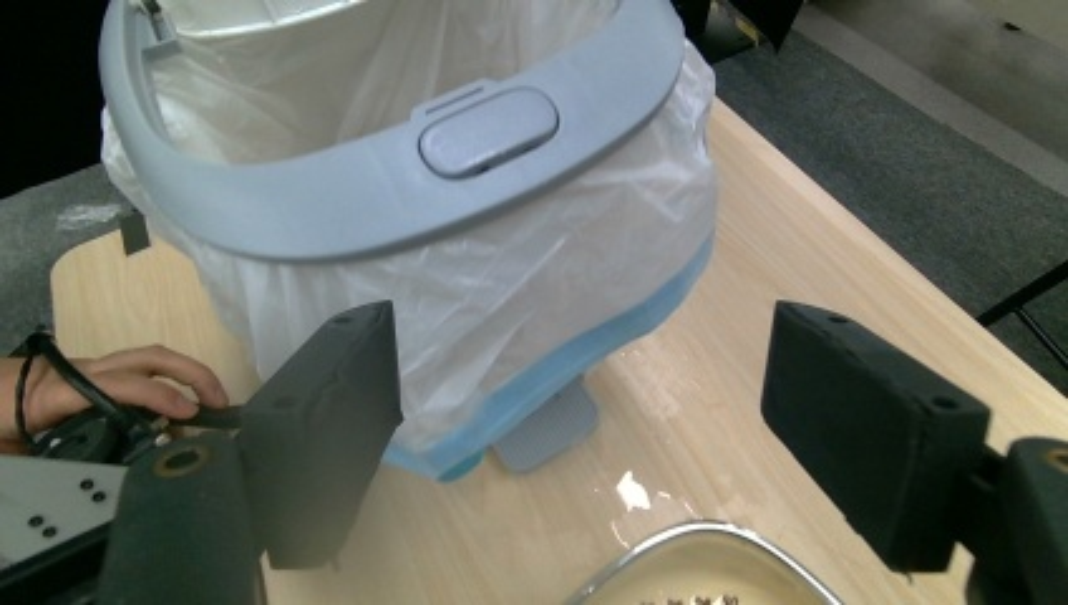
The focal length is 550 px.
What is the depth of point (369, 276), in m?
0.150
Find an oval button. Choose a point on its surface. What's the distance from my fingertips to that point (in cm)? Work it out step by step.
Where the fingertips would meet: pixel (576, 333), depth: about 11.2 cm
Oval button: pixel (505, 124), depth: about 15.6 cm
Ahead = object depth - fingertip depth = 15.6 - 11.2 = 4.4 cm
Right of the fingertips: about -1.7 cm
Down from the fingertips: about -5.7 cm
Distance = sqrt(ahead^2 + right^2 + down^2) = sqrt(4.4^2 + (-1.7)^2 + (-5.7)^2) = 7.4 cm
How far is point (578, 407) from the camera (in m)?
0.339
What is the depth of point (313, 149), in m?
0.313
